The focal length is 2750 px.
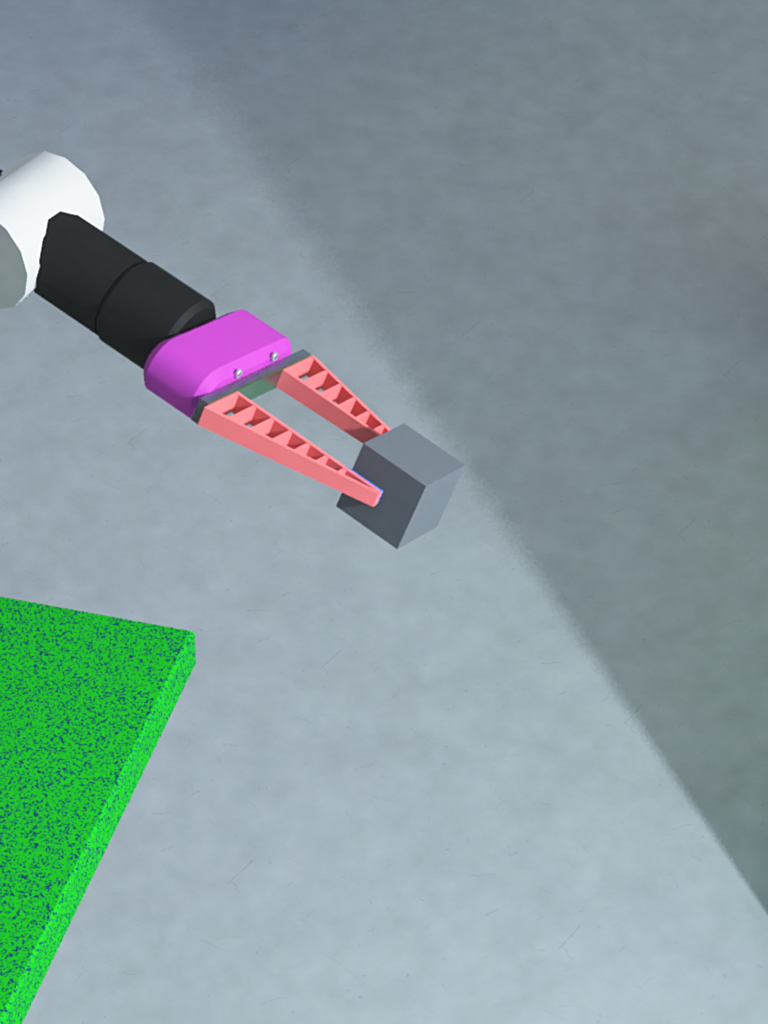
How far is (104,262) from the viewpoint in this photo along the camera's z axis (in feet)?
4.585

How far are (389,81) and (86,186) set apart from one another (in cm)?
277.2

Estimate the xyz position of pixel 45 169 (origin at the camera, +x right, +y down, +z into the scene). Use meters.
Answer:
(-0.175, -0.177, 1.426)

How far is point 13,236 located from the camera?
4.567ft

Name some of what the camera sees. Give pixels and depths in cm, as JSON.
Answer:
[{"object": "cube", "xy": [404, 485], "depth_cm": 133.8}]

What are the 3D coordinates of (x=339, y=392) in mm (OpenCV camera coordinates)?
(-23, -61, 1415)

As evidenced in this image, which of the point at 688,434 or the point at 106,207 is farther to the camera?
the point at 106,207

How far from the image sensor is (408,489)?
1337mm

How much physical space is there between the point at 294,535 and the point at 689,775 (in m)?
0.598

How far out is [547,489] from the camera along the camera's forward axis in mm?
3357

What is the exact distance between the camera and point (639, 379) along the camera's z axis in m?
3.545

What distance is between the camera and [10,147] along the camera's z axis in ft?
13.086

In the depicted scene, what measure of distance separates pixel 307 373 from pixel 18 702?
36.6 centimetres

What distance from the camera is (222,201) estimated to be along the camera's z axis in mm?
3878

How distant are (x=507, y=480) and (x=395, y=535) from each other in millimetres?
2028

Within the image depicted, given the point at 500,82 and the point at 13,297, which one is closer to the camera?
the point at 13,297

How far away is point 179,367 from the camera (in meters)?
1.357

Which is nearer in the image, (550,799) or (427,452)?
(427,452)
